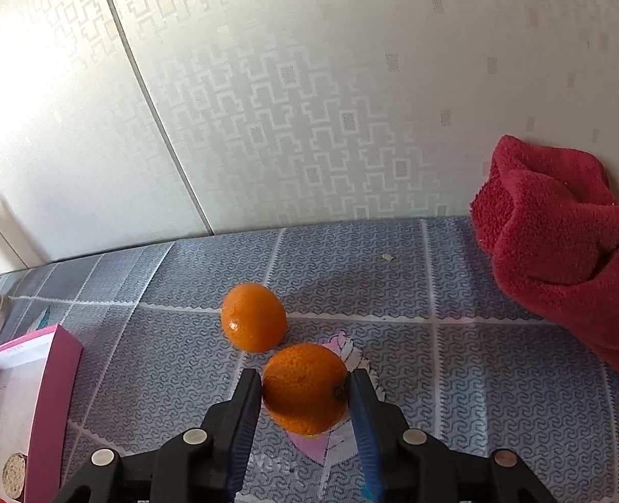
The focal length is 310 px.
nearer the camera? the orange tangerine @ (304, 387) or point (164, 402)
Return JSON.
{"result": "orange tangerine @ (304, 387)"}
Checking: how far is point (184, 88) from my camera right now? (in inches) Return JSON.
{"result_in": 7.3}
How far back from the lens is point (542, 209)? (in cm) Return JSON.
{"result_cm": 10.7}
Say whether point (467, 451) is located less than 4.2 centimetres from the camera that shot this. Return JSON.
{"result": false}
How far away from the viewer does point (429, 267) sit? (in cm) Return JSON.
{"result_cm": 18.7}
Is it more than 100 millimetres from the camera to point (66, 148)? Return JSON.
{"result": true}
